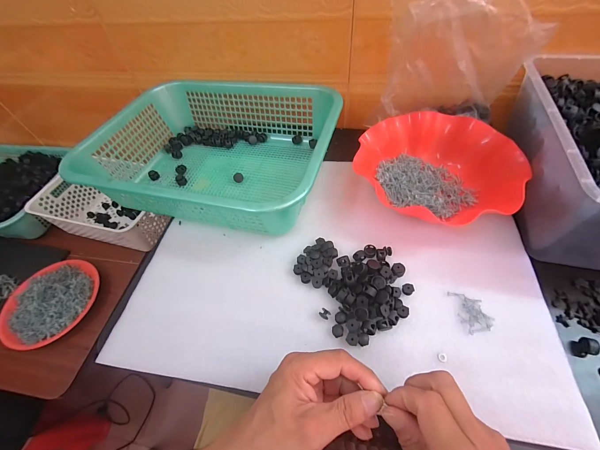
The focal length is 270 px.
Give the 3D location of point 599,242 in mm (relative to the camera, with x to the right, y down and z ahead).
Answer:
(346, 21, 312)

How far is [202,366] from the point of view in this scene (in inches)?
12.25

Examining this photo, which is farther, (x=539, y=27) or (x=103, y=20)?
(x=103, y=20)

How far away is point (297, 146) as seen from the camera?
534mm

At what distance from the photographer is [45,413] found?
73.8 centimetres

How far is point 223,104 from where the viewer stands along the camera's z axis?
548 mm

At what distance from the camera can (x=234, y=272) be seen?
38.6 centimetres

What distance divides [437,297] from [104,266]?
700 mm

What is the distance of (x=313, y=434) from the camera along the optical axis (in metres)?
0.201

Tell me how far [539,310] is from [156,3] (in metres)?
0.726

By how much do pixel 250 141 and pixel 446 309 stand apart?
0.437 m

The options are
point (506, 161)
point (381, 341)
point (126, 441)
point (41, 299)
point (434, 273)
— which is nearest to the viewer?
point (381, 341)

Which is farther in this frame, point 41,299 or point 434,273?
point 41,299

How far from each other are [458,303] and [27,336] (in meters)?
0.775

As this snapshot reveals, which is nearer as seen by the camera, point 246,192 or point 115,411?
point 246,192

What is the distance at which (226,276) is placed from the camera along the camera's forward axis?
1.256 ft

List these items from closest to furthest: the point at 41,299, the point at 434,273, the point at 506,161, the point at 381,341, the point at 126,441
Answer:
1. the point at 381,341
2. the point at 434,273
3. the point at 506,161
4. the point at 41,299
5. the point at 126,441

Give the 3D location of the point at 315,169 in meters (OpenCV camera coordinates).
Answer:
(0.019, -0.069, 0.338)

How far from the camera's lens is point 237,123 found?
1.866 feet

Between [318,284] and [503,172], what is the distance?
315 mm

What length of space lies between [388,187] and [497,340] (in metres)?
0.241

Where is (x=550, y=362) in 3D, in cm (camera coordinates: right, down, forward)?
(26.3, 14.5, 28.5)

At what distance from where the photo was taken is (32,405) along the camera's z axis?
0.628 m
